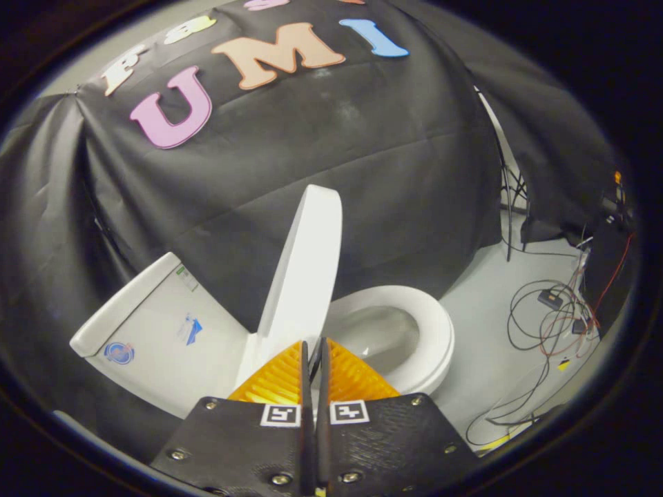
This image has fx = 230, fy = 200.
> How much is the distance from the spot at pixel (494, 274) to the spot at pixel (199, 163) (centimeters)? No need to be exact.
It comes to 94 cm.
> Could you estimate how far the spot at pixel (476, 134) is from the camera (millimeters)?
About 559 mm from the camera.
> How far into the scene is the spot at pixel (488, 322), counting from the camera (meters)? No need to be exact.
That's 0.39 m.
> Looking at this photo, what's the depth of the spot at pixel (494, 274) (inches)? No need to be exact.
21 in from the camera.
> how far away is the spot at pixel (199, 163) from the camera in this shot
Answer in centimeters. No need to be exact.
Somewhere near 55 cm.
